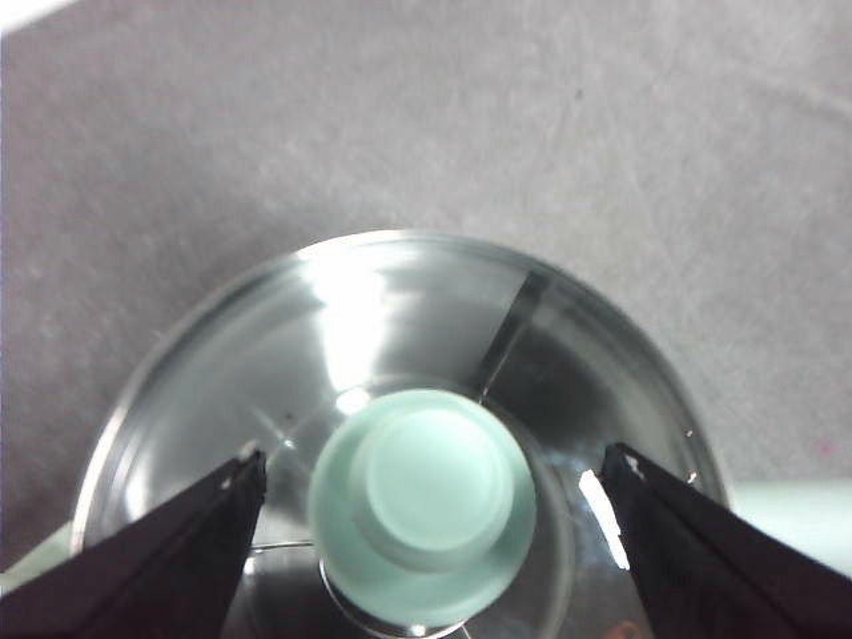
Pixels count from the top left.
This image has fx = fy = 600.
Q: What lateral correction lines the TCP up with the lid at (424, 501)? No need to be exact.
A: left: 3 mm
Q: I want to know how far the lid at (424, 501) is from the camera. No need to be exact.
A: 107 mm
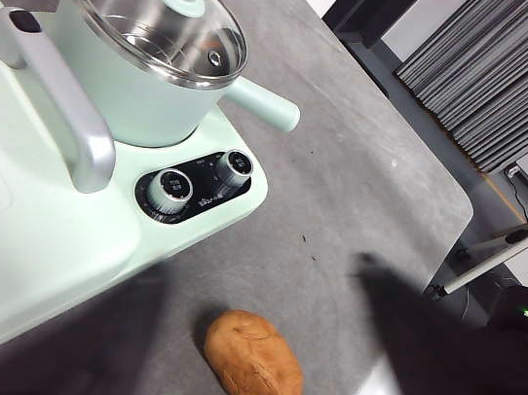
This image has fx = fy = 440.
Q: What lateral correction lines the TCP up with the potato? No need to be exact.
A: left: 11 mm
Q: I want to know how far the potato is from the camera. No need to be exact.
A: 360 mm
